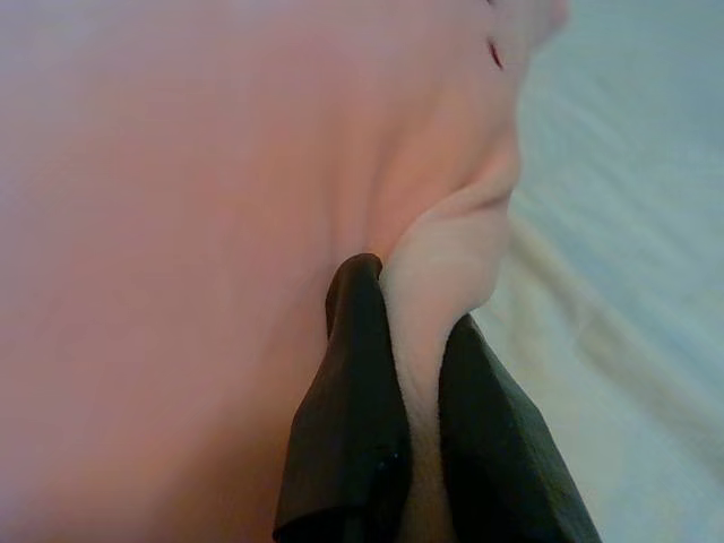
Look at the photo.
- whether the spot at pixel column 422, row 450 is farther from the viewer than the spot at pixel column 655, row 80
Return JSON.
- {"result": false}
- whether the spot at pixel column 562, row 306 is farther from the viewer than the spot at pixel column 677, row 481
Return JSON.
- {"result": true}
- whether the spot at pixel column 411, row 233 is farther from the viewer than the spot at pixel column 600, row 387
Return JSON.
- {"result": false}
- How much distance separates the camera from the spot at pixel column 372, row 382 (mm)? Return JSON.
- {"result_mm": 60}
